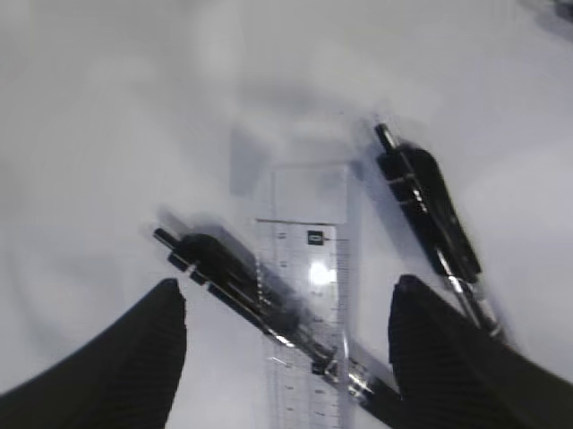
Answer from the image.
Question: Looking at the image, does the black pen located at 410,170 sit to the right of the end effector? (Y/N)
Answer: Y.

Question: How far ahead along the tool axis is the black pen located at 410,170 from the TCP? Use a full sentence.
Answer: Only counting the approach direction, the black pen located at 410,170 is forward of the fingertip plane by 2.4 cm.

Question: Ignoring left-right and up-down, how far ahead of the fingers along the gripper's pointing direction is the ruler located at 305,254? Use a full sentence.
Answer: In the pointing direction, the distance still to close between the jaws and the ruler located at 305,254 is 1.9 cm.

